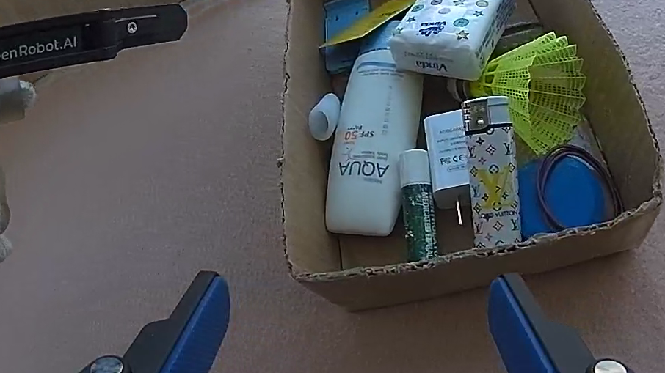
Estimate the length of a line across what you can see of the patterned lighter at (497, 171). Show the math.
Real size ≈ 2.3 cm
Endpoints: (469, 174), (518, 169)
Apparent size = √((518 − 469)² + (174 − 169)²) = 49 px
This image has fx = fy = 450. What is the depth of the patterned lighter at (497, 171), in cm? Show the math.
Depth = focal length × real size ÷ apparent size = 450 × 2.3 ÷ 49 = 21.1 cm
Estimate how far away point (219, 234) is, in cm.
29.5
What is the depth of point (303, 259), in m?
0.203
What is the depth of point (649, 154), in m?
0.165
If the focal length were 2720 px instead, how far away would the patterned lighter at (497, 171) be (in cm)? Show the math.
Depth = focal length × real size ÷ apparent size = 2720 × 2.3 ÷ 49 = 127.7 cm
